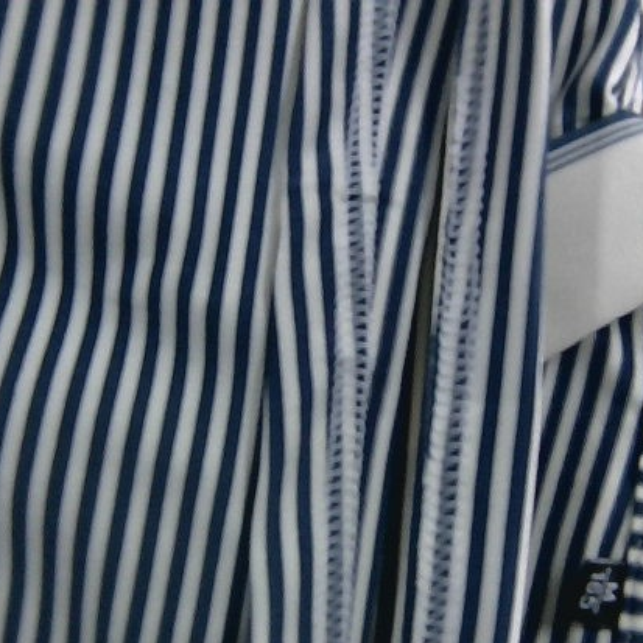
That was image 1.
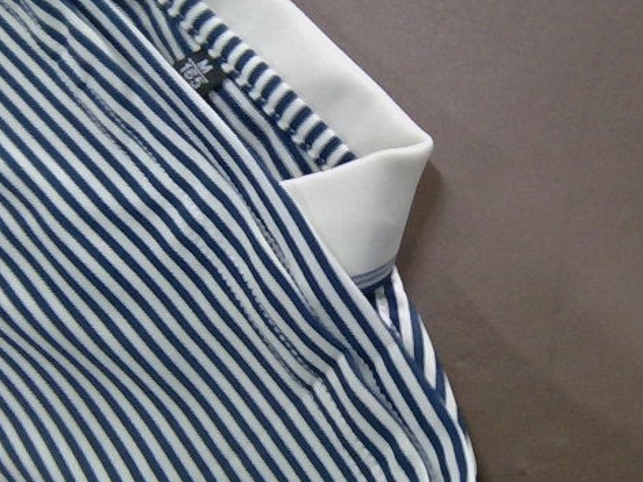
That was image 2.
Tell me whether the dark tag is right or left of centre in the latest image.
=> Left
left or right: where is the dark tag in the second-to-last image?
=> Right
